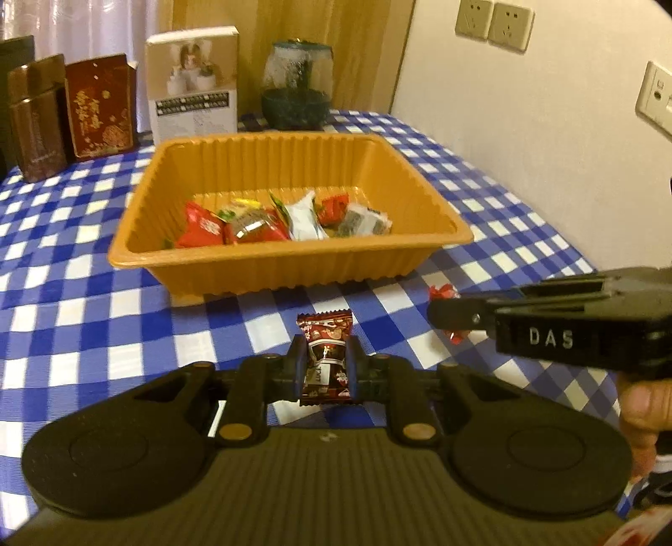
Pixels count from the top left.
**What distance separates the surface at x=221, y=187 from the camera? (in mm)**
345

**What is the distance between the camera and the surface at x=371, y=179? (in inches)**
14.6

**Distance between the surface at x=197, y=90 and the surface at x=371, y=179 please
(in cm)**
27.9

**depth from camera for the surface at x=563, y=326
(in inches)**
3.5

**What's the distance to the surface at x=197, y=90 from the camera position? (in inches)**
14.4

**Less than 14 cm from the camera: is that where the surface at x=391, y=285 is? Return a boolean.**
False

